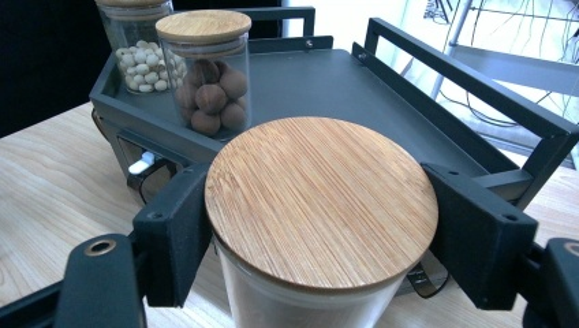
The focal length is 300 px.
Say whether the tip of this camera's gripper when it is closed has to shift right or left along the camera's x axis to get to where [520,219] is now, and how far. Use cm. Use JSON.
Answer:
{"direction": "right", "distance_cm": 3.7}

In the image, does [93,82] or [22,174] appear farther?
[93,82]

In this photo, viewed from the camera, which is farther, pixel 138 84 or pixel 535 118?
pixel 138 84

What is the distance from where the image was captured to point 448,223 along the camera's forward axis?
7.2cm

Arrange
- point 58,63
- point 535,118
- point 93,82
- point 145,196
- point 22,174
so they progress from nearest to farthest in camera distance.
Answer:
point 535,118 < point 145,196 < point 22,174 < point 58,63 < point 93,82

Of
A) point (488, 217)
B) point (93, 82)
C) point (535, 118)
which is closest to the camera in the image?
point (488, 217)

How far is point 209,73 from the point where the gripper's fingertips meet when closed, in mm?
119

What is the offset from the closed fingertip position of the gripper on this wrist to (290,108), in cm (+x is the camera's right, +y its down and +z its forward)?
(-0.8, -5.6, 15.2)

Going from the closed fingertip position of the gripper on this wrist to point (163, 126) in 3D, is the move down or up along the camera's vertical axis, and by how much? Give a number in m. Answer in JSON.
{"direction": "up", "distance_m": 0.033}

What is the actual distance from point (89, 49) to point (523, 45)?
92.87 inches

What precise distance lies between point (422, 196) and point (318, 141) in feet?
0.10

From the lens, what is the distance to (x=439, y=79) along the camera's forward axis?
186.4cm

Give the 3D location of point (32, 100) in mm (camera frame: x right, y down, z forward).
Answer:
(-908, -226, 1042)

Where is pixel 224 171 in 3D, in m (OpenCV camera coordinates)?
(-0.015, 0.002, 0.071)

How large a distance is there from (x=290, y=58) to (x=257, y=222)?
33.3 centimetres

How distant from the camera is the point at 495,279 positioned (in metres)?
0.06

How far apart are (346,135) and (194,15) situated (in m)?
0.17

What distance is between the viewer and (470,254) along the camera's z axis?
0.07 metres

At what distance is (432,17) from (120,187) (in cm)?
392.5

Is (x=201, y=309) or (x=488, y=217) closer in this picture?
(x=488, y=217)

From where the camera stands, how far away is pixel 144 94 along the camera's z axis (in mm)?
275

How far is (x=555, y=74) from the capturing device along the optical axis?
1.46 meters

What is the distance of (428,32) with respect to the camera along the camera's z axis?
304.0cm

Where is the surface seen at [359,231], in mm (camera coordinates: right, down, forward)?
(14, 13, 59)

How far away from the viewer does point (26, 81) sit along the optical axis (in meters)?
1.01

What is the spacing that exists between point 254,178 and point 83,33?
140.3cm

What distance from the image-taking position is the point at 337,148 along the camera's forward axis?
0.08 metres
